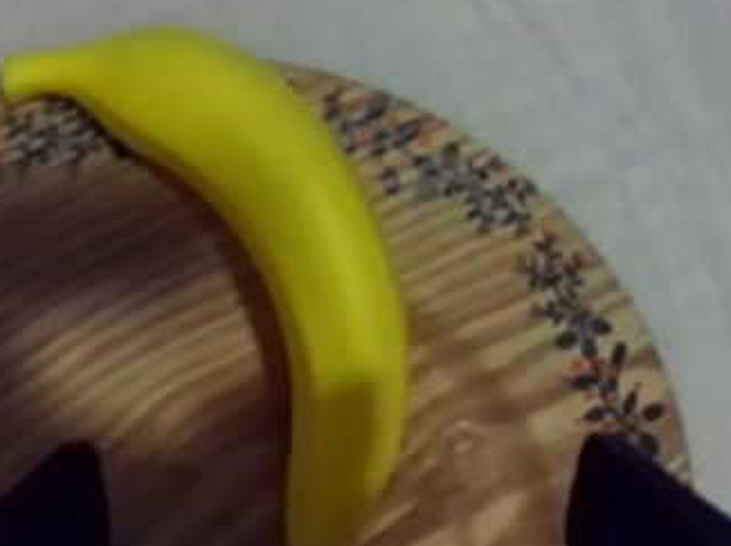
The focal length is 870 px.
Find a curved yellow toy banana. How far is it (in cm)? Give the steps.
Location: (293, 261)
Opposite edges: (114, 35), (393, 471)
Size in pixels = sqrt((393 - 114)^2 + (471 - 35)^2) = 518 px
Real size ≈ 13.6 cm
Depth = focal length * real size / size in pixels = 870 * 13.6 / 518 = 22.8 cm
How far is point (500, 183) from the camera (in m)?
0.26
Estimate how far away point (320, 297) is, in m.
0.22
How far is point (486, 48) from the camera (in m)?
0.28
